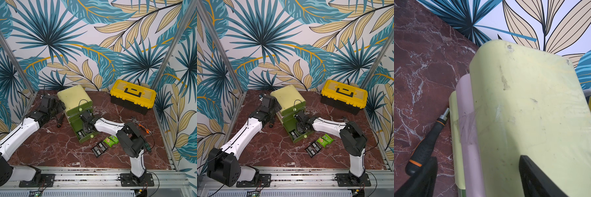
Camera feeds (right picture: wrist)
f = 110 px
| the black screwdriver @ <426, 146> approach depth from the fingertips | 107mm |
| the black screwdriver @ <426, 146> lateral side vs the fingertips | left |
